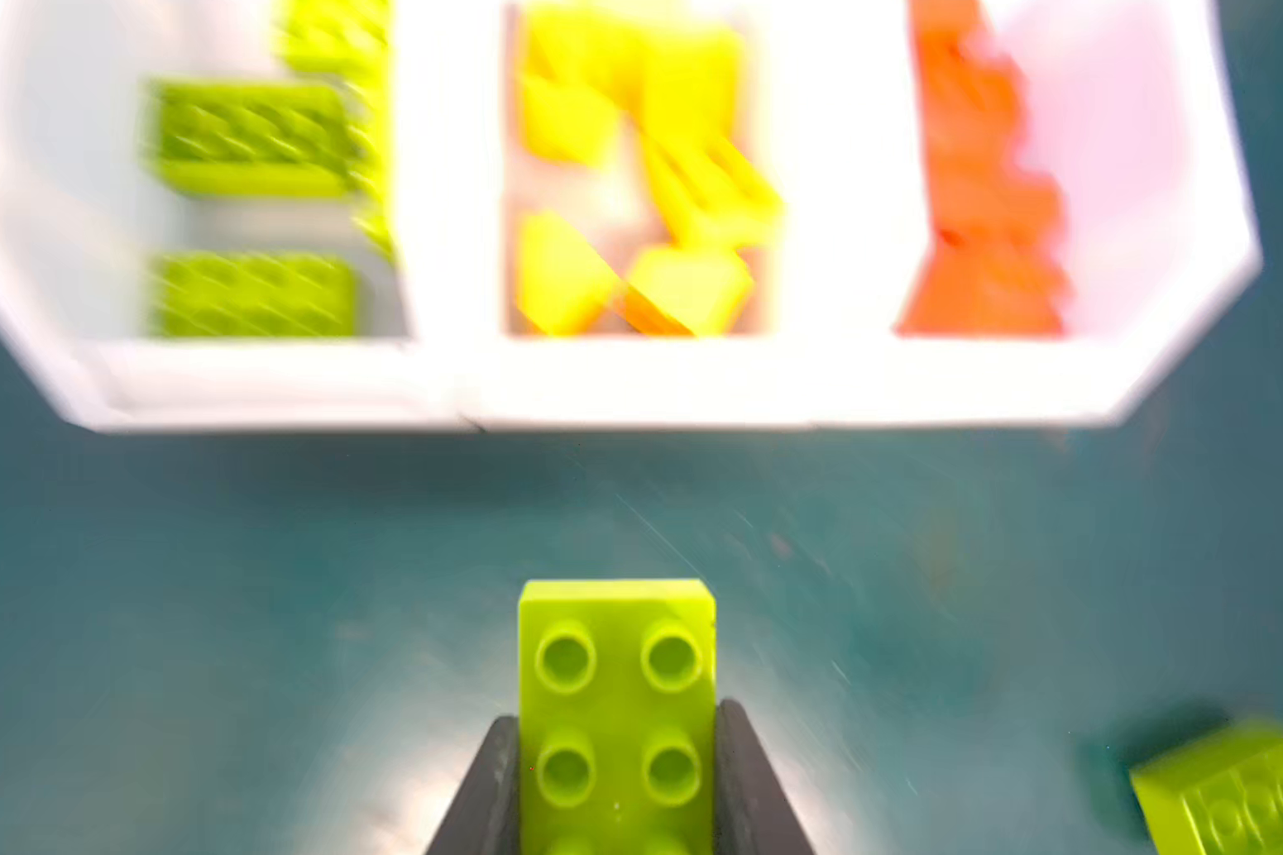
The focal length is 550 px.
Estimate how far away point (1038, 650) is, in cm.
22.9
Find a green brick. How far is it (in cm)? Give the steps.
Pixel: (615, 642)
Opposite edges: (519, 722), (713, 722)
Span in the image = 713 - 519 = 194 px
Actual span: about 2.9 cm
Distance from the camera = focal length * actual span / span in the image = 550 * 2.9 / 194 = 8.2 cm
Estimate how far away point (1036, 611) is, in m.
0.231
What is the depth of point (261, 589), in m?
0.200
